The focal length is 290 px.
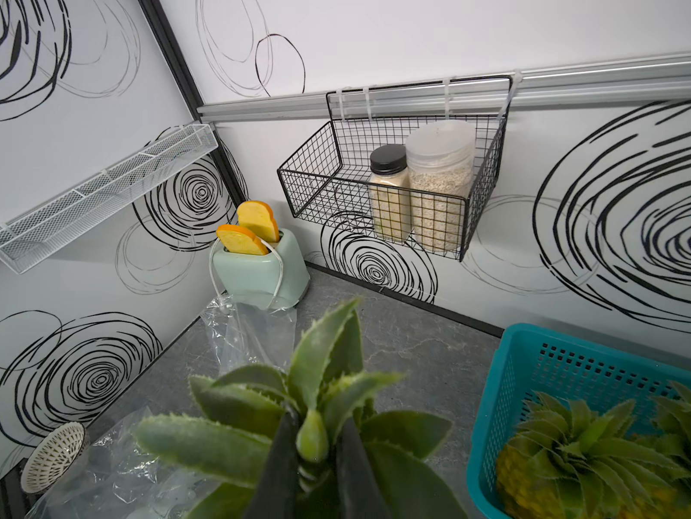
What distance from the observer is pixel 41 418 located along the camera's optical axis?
1.864ft

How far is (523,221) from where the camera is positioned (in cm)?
47.7

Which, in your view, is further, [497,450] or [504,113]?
[497,450]

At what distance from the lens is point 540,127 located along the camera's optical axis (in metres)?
0.39

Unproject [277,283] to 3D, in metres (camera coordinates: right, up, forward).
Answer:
(-0.162, -0.051, 0.656)

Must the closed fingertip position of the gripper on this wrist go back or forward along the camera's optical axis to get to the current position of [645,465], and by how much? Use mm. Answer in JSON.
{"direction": "forward", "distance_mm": 188}

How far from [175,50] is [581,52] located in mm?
732

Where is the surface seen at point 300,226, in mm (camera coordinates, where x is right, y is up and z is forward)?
(-130, 85, 801)

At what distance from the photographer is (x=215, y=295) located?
2.871ft

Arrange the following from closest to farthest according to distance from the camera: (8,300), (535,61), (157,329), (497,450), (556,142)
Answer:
(535,61) < (556,142) < (497,450) < (8,300) < (157,329)

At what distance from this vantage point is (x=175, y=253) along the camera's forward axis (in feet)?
2.44

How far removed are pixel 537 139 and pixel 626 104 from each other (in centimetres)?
8.0

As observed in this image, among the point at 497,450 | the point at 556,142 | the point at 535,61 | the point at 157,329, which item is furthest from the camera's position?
the point at 157,329

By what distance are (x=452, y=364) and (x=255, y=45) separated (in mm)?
665

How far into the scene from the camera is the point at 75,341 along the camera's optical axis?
23.35 inches

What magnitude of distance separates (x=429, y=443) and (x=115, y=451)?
64.2cm

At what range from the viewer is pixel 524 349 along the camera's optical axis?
1.611ft

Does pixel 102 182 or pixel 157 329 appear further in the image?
pixel 157 329

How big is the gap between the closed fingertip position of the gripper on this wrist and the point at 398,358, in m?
0.53

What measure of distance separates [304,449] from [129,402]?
2.534ft

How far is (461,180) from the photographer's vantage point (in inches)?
11.91

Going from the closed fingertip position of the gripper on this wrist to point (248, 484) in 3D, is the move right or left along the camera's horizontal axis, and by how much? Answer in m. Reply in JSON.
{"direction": "left", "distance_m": 0.018}

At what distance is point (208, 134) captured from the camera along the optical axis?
64.6 cm

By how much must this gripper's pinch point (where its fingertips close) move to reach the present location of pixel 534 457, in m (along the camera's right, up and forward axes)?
(0.195, -0.133, 0.215)

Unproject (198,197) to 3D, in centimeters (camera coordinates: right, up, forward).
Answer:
(-41.3, 16.0, 76.5)

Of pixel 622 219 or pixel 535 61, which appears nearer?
pixel 535 61

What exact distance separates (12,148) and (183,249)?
1.232 ft
